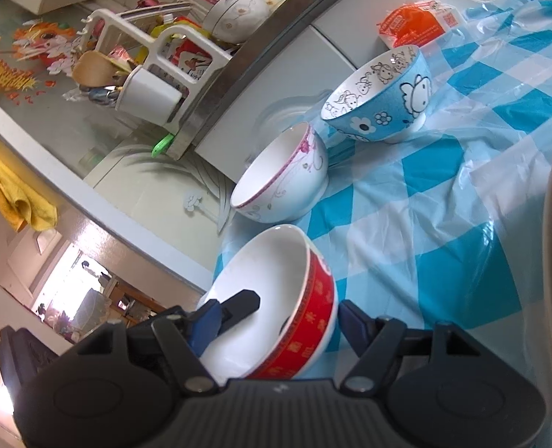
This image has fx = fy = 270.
Input: Is pixel column 74, row 296 further away from the camera than pixel column 281, row 216?
a: No b: Yes
Output: b
Input: I want to know how far pixel column 181, row 95 is from pixel column 107, row 340.
a: 25.7 centimeters b: 56.4 centimeters
Output: b
Input: Could you tell me how far apart pixel column 504, row 323 and pixel column 281, row 216 really are?
a: 83.2 centimeters b: 11.3 centimeters c: 42.8 centimeters d: 22.0 centimeters
Output: d
Input: Need depth of pixel column 386, row 38 from the camera.
a: 51.9 centimeters b: 10.2 centimeters c: 17.5 centimeters d: 30.1 centimeters
Output: d
Input: Which is the closer of the two, pixel column 107, row 340 or pixel column 47, row 219?
a: pixel column 47, row 219 b: pixel column 107, row 340
Output: b
